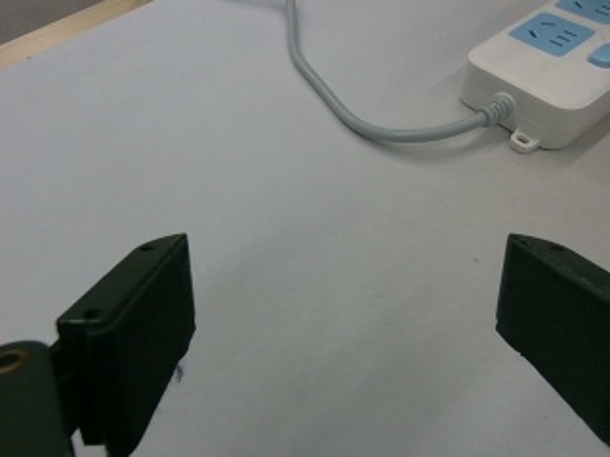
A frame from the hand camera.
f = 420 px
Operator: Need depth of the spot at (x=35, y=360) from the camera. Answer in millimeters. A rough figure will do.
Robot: Roughly 63 millimeters.
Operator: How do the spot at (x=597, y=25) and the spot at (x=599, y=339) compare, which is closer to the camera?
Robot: It's the spot at (x=599, y=339).
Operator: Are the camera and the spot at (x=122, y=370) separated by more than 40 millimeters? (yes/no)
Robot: yes
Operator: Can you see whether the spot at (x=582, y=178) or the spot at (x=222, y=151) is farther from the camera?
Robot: Probably the spot at (x=222, y=151).
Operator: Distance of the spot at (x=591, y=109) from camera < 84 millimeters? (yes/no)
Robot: no
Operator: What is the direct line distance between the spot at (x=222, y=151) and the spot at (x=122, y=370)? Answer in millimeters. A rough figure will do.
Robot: Approximately 196 millimeters.
